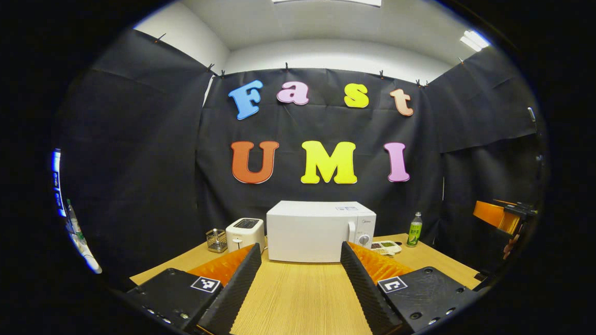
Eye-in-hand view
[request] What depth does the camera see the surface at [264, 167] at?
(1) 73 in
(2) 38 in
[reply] (2) 38 in
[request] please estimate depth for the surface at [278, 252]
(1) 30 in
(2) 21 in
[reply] (2) 21 in
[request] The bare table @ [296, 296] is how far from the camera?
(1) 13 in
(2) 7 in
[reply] (1) 13 in
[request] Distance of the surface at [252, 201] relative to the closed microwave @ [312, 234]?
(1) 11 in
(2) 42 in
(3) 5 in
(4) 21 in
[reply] (4) 21 in
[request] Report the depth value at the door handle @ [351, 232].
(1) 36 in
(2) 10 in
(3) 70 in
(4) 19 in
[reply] (4) 19 in
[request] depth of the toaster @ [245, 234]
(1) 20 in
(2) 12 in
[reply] (1) 20 in
